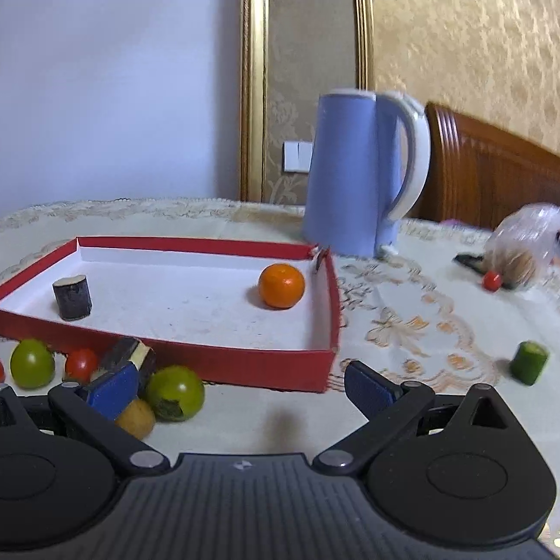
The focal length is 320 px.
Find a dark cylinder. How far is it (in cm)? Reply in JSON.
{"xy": [73, 298], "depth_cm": 26.2}
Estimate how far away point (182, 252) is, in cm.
37.2
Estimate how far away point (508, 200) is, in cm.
88.0
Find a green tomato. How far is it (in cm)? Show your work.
Position in the image: (176, 393)
Opposite edges: (159, 369), (191, 418)
Span in the image = √((191 - 159)² + (418 - 369)²) = 59 px
Actual span ≈ 3.3 cm
Distance = focal length · actual span / span in the image = 320 · 3.3 / 59 = 17.9 cm
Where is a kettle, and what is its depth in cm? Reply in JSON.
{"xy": [353, 172], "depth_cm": 38.3}
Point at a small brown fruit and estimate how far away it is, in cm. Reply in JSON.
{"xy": [137, 418], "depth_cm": 15.6}
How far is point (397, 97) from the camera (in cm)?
30.9
